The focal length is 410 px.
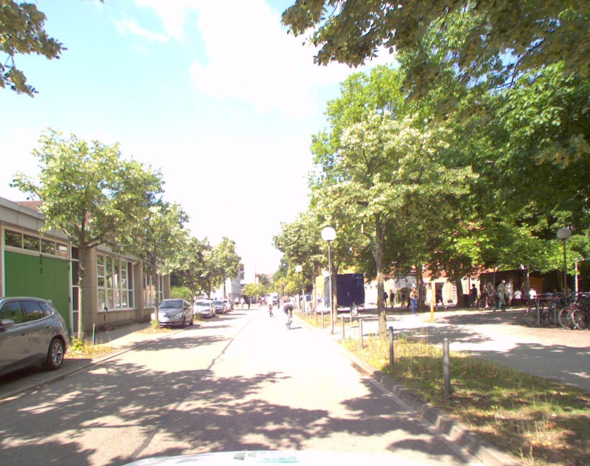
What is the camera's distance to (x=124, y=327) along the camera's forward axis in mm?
22750

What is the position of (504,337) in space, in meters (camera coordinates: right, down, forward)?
(5.74, 2.89, 11.65)

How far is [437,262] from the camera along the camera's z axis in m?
41.2

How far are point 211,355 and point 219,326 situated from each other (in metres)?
12.6

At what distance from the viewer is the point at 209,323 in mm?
26746

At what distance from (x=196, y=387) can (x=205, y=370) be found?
1842mm

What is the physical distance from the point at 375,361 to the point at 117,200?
27.4 ft

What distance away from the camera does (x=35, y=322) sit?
8086 millimetres

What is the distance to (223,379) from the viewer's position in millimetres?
7476

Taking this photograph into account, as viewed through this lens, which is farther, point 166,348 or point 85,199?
point 166,348

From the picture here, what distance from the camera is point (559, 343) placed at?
397 inches

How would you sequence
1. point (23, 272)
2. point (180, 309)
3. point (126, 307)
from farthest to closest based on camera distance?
point (126, 307), point (180, 309), point (23, 272)

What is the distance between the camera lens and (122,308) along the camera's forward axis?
23925 mm

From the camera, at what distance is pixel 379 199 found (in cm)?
991

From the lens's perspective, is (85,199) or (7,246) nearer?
(85,199)

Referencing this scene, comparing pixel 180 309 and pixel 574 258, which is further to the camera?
pixel 574 258

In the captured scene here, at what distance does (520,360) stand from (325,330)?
10.2 metres

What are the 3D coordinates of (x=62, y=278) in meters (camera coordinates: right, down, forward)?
(-10.17, 1.93, 17.12)

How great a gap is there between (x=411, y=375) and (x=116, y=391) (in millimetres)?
5117

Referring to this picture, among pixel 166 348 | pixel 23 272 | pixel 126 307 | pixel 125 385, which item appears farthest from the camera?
pixel 126 307

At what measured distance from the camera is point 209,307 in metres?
32.5

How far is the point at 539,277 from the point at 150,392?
121 feet

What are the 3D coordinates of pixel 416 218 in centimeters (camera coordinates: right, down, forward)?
(306, -31, 1116)
